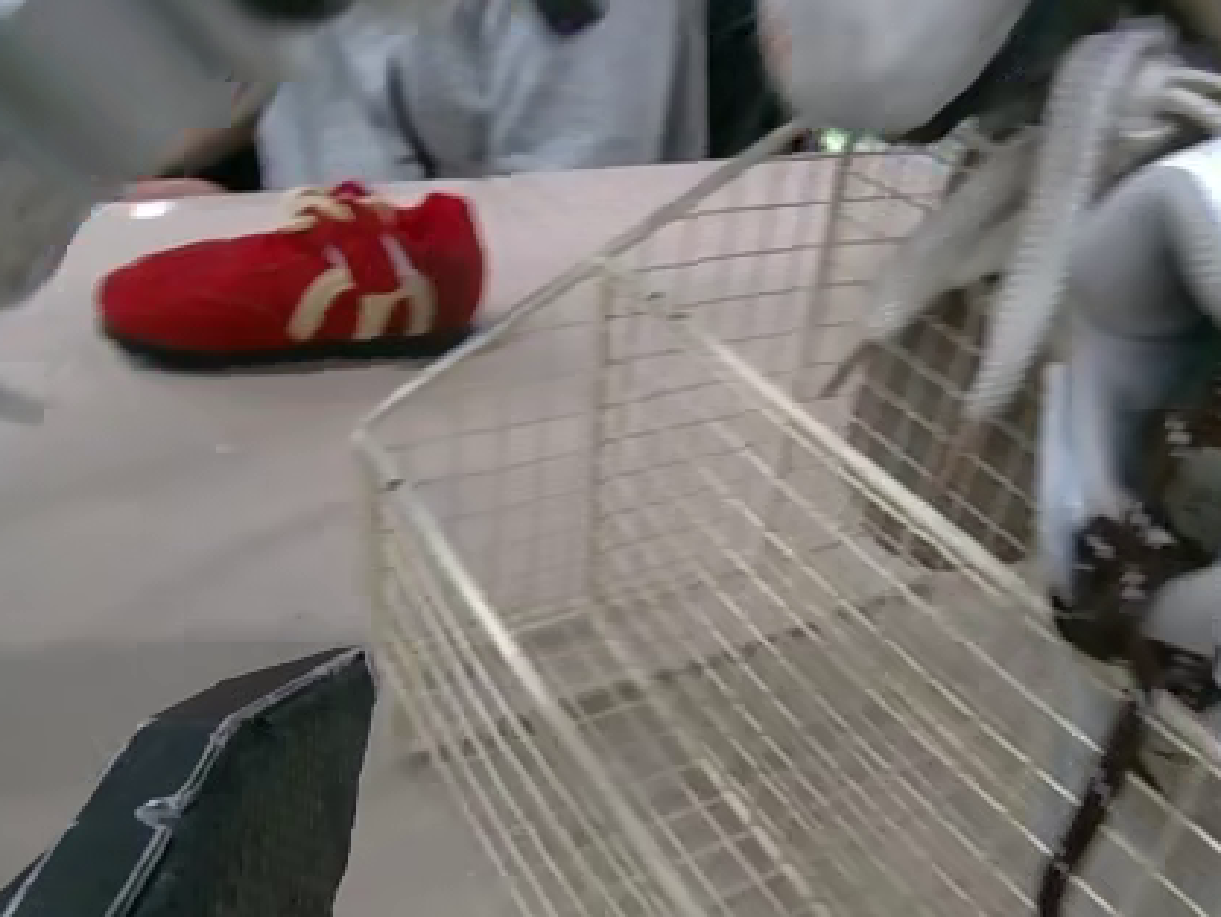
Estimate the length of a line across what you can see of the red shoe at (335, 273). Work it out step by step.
Actual span ≈ 16.0 cm
Opposite edges: (100, 285), (482, 266)
Span in pixels = √((482 − 100)² + (285 − 266)²) = 382 px
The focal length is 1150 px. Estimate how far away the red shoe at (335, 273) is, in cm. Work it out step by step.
Depth = focal length × actual span / span in pixels = 1150 × 16.0 / 382 = 48.2 cm
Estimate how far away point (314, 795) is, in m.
0.089
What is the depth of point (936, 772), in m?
0.339
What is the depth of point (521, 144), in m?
0.817
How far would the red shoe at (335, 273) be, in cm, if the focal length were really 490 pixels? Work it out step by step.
Depth = focal length × actual span / span in pixels = 490 × 16.0 / 382 = 20.5 cm
